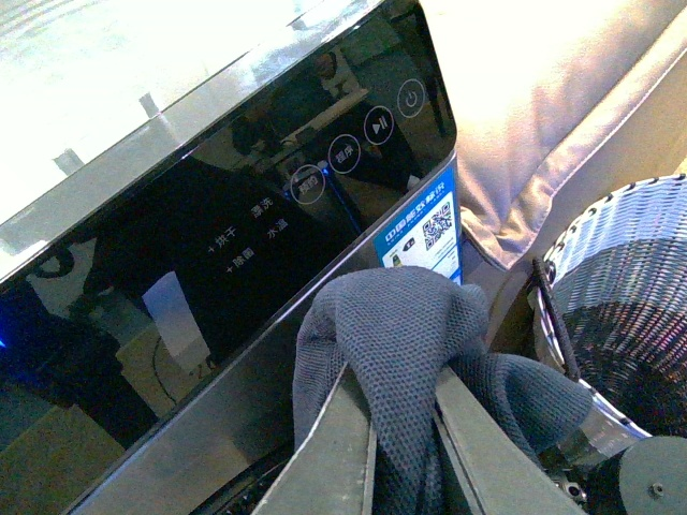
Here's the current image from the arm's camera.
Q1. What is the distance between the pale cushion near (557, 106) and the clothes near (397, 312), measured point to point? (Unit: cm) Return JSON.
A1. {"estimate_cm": 35.8}

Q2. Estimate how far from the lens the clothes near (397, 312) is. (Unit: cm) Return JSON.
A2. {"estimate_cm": 8.1}

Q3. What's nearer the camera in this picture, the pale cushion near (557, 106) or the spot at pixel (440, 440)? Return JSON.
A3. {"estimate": "spot at pixel (440, 440)"}

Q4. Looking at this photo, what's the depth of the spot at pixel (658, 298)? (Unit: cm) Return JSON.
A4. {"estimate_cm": 73.6}

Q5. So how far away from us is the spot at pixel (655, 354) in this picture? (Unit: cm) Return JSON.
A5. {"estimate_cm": 79.8}

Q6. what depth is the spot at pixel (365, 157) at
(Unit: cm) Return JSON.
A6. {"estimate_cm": 20.4}

